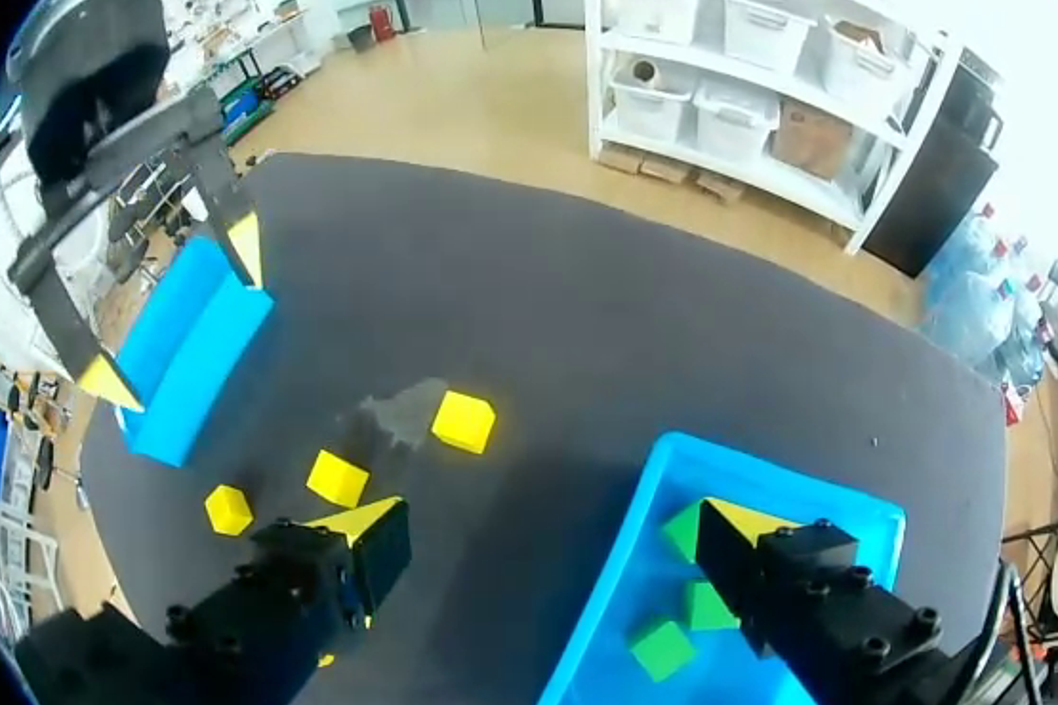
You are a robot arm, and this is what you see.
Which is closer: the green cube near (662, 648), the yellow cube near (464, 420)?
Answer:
The green cube.
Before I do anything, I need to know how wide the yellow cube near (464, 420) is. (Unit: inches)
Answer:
1.4 in.
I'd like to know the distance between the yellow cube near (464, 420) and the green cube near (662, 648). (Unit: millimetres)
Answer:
186 mm.
